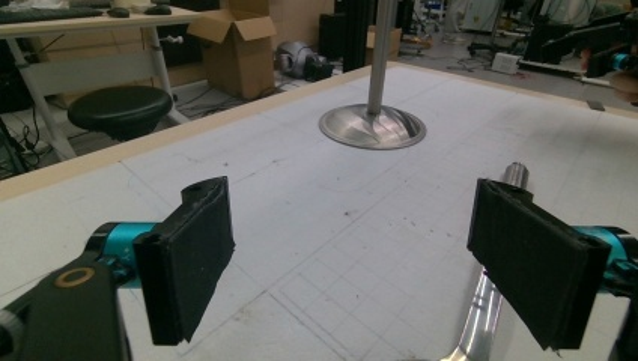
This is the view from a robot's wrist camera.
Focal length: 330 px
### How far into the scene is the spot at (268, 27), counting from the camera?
The depth is 212.2 cm.

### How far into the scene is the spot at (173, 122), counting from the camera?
The depth is 185.6 cm.

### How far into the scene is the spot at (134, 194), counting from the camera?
The depth is 31.4 cm.

